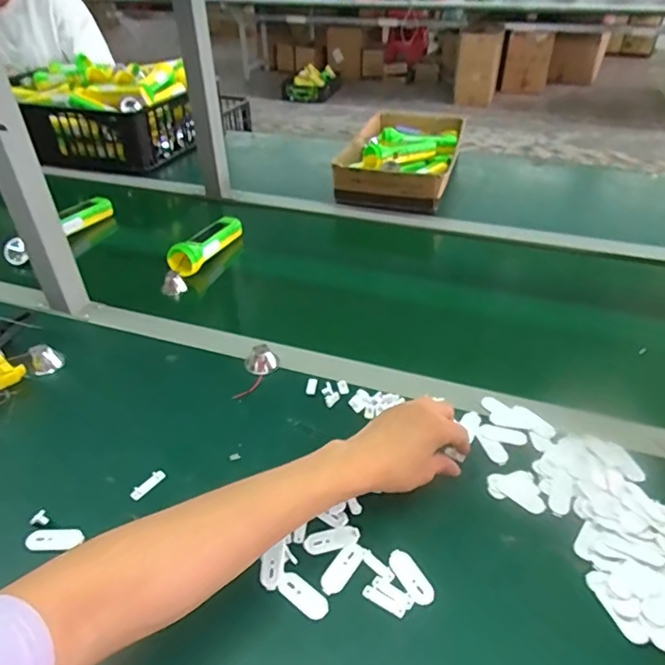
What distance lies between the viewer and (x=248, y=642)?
0.426 meters

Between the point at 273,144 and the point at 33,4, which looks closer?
the point at 273,144

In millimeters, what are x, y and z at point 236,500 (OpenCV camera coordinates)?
(-75, 131, 409)

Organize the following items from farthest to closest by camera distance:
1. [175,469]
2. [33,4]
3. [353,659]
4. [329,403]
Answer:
[33,4] → [329,403] → [175,469] → [353,659]

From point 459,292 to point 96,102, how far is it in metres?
0.993

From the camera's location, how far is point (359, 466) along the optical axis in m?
0.457

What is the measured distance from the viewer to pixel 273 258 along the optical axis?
1.235 metres

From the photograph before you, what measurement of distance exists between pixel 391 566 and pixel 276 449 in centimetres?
18.2

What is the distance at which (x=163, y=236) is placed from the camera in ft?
4.513

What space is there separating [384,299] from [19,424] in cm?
72.9

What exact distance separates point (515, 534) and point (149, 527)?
1.076 feet

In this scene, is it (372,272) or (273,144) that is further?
(273,144)

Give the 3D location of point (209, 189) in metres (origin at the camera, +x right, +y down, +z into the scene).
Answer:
(-0.277, -0.320, 1.174)

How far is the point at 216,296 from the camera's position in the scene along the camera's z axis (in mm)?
1313

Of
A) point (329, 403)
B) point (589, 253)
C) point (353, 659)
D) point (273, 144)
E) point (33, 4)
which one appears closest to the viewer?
point (353, 659)

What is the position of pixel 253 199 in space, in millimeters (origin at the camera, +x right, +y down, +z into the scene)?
(-175, -293, 1156)

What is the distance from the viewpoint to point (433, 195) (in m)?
1.039

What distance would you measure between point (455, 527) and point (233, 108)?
2247mm

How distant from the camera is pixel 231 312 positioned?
1.338 metres

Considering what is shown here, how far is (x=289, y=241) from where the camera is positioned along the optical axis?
1.192 m

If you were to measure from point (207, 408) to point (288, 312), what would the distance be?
652 mm

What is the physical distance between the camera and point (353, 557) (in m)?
0.470

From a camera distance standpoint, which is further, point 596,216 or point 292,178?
point 292,178
